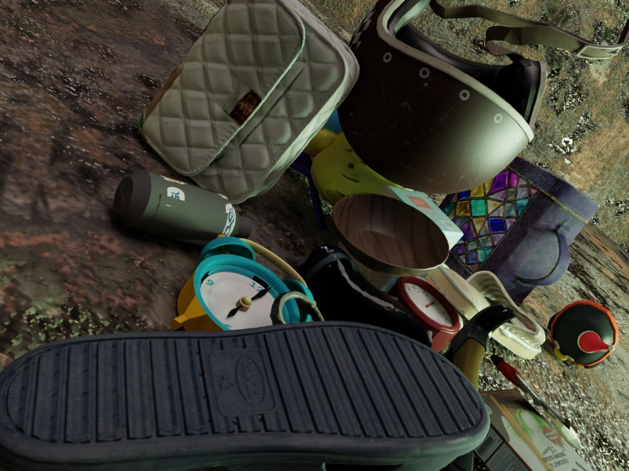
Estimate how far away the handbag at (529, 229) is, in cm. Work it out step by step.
Edges: (442, 201), (568, 267)
Actual span across the line of sight ~ 20.8 cm
Span in pixels = sqrt((568 - 442)**2 + (267 - 201)**2) = 142 px
Focal length ~ 600 px
Distance from the camera = focal length * actual span / span in pixels = 600 * 20.8 / 142 = 87.9 cm
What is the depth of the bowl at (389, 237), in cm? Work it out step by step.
Edges: (337, 231), (461, 232)
Actual span across the line of sight ~ 12.0 cm
Span in pixels = sqrt((461 - 337)**2 + (232 - 231)**2) = 124 px
Distance from the camera = focal length * actual span / span in pixels = 600 * 12.0 / 124 = 58.1 cm
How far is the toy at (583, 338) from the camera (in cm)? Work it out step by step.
Edges: (549, 332), (619, 332)
Actual span across the line of sight ~ 10.2 cm
Span in pixels = 619 - 549 = 70 px
Distance from the camera = focal length * actual span / span in pixels = 600 * 10.2 / 70 = 87.4 cm
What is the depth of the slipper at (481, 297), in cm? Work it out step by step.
Edges: (444, 264), (533, 358)
Actual span across the line of sight ~ 15.6 cm
Span in pixels = sqrt((533 - 444)**2 + (358 - 264)**2) = 129 px
Distance from the camera = focal length * actual span / span in pixels = 600 * 15.6 / 129 = 72.6 cm
